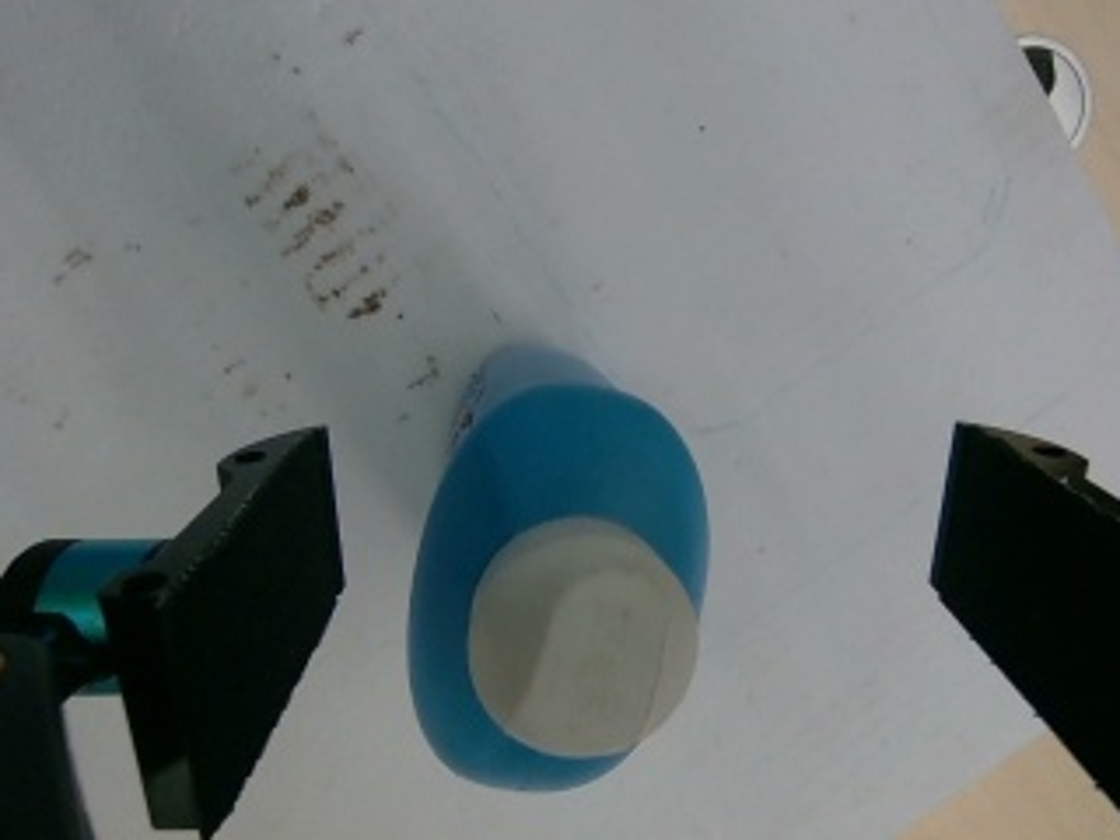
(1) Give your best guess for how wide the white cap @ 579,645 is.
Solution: 33 millimetres
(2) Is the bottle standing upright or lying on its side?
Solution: The bottle is standing upright.
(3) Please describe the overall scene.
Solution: The camera looks down on a blue bottle with a pale cap, positioned between two black gripper jaws. The bottle rests on a whitish surface marked with brown stains and faint scratches. Light tan areas are visible beyond the edge of that surface, along with part of a round white and black object at the upper right.
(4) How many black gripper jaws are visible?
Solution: Two jaws.
